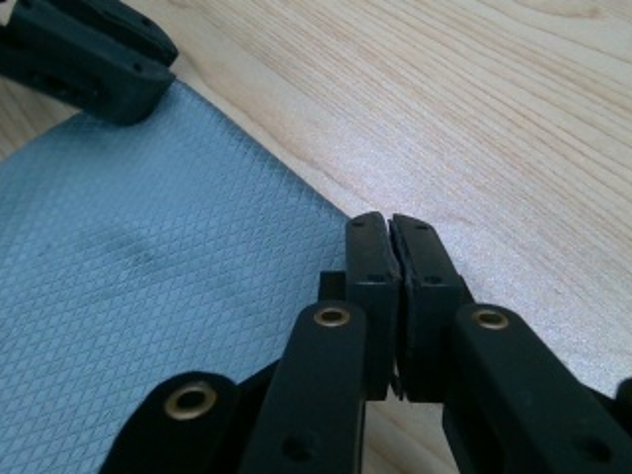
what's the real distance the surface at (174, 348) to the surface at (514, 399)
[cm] 7 centimetres
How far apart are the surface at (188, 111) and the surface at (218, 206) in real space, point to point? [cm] 4 centimetres
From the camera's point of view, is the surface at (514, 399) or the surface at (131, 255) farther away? the surface at (131, 255)
